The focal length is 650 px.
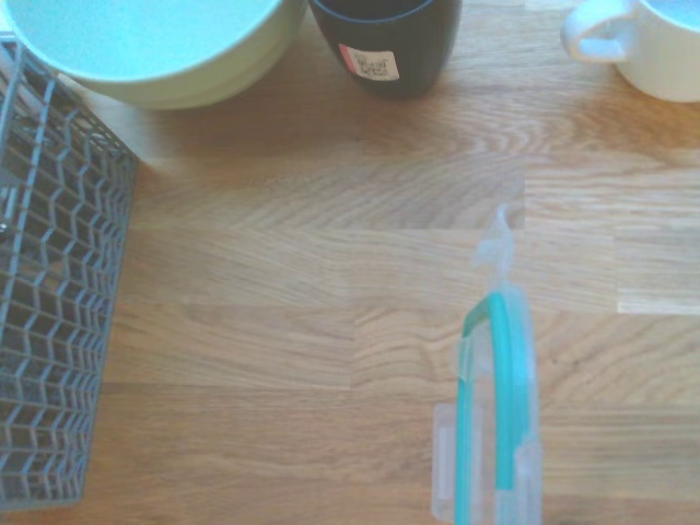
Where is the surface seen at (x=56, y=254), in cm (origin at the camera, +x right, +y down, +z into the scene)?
(-16.6, -0.7, 36.1)

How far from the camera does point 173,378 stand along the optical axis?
1.329ft

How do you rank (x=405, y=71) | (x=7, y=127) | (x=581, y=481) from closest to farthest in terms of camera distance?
(x=7, y=127)
(x=581, y=481)
(x=405, y=71)

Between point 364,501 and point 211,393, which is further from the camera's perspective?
point 211,393

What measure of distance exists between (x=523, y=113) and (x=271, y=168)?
165 millimetres

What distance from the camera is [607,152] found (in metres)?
0.398

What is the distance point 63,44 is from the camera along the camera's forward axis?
41.0 cm

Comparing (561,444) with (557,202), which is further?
(557,202)

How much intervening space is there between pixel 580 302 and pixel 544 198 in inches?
2.62

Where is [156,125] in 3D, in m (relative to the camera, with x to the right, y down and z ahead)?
(-0.140, -0.099, 0.457)

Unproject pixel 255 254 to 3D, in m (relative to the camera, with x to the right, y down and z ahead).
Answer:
(-0.067, -0.008, 0.419)

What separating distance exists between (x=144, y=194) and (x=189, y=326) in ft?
0.326

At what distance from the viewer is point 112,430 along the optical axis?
0.402 meters

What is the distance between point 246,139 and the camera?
442mm

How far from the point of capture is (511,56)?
42.7 cm

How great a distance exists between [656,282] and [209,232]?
27.3 cm

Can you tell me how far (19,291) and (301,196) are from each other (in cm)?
17.2

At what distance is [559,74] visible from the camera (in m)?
0.417

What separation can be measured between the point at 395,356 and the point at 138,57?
0.264 metres

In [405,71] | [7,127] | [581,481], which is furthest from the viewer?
[405,71]

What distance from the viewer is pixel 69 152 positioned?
0.372 meters

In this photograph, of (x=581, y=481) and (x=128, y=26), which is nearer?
(x=581, y=481)

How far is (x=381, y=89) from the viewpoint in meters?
0.406
